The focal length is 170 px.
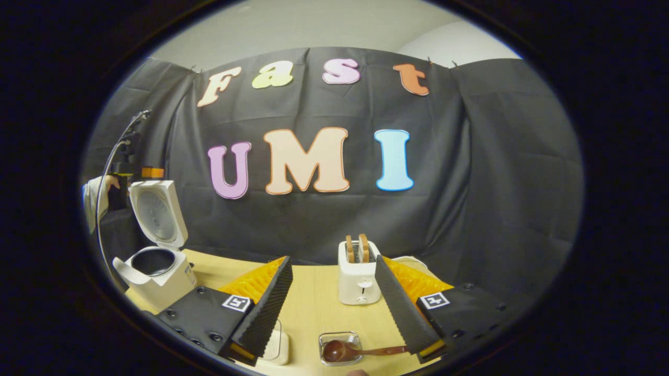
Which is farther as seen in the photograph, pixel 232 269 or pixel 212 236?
pixel 212 236

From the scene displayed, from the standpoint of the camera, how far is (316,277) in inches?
22.56

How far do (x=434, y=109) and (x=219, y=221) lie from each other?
1335 millimetres

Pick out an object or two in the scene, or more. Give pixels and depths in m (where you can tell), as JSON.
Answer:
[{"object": "rice cooker", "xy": [157, 271]}, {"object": "white toaster", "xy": [358, 271], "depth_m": 0.378}, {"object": "wooden table", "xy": [314, 308], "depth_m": 0.390}, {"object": "dark wooden spoon", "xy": [355, 351]}, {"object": "cream block", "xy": [277, 347]}]

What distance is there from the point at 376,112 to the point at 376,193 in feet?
1.500

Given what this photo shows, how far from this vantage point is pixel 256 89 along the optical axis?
26.26 inches

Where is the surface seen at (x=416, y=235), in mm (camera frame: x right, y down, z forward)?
(383, 234, 701)

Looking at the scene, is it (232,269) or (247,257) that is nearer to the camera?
(232,269)

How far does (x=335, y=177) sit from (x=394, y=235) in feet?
1.296

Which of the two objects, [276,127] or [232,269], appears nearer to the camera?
[232,269]

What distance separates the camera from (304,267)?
647 mm

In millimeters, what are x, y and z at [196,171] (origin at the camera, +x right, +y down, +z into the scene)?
(-746, -127, 672)

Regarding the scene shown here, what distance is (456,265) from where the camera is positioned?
2.081 feet

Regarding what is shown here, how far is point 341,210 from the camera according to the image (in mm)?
727

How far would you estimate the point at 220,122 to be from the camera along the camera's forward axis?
2.179ft

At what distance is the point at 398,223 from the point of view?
694 millimetres

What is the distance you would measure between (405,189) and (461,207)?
1.104 ft

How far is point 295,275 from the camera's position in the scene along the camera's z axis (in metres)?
0.577
